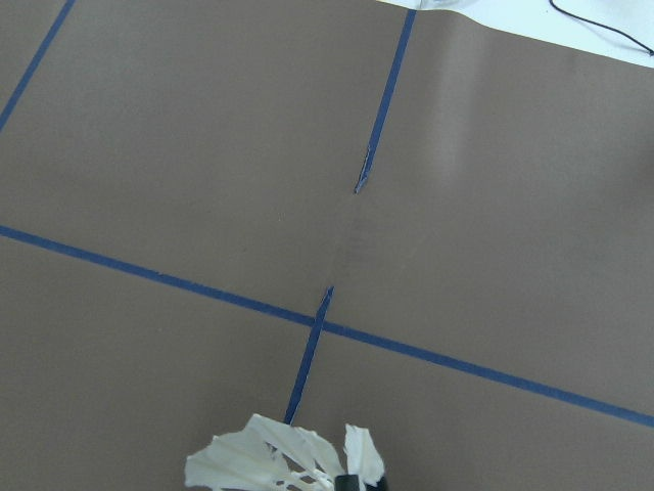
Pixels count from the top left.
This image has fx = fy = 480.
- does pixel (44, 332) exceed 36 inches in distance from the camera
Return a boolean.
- false
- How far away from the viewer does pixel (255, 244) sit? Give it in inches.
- 19.0 inches
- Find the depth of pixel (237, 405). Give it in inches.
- 17.3 inches
